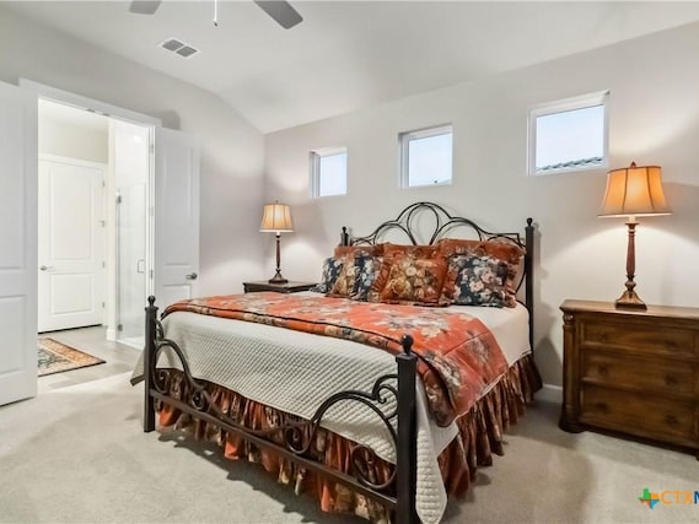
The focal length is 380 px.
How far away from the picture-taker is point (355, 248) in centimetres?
346

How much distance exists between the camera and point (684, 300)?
2.49 meters

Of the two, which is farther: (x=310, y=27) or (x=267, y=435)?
(x=310, y=27)

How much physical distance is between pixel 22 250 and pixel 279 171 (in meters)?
2.72

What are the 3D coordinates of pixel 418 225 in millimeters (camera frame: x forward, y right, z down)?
(3622, 664, -355)

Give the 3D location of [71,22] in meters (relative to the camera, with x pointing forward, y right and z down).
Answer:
(3.04, -2.24, -1.93)

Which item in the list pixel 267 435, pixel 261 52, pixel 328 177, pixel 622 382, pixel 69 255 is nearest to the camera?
pixel 267 435

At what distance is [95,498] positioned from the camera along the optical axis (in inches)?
68.0

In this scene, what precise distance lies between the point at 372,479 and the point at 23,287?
9.91ft

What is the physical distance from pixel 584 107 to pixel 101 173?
626cm

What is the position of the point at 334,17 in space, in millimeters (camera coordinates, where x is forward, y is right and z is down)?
(2924, -114, -1901)

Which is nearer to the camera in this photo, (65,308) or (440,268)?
(440,268)

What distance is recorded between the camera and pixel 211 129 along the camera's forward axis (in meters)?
4.34

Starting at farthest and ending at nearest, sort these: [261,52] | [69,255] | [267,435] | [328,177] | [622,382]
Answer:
[69,255], [328,177], [261,52], [622,382], [267,435]

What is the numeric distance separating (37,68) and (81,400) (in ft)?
8.73

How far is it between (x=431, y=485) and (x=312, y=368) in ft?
2.05

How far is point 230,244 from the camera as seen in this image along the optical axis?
4589 millimetres

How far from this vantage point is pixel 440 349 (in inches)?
60.9

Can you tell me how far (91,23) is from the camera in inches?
121

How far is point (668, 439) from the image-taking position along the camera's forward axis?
2.15 metres

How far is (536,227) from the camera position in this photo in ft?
9.88

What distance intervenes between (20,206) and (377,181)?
3.01m

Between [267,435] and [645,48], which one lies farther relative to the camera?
[645,48]
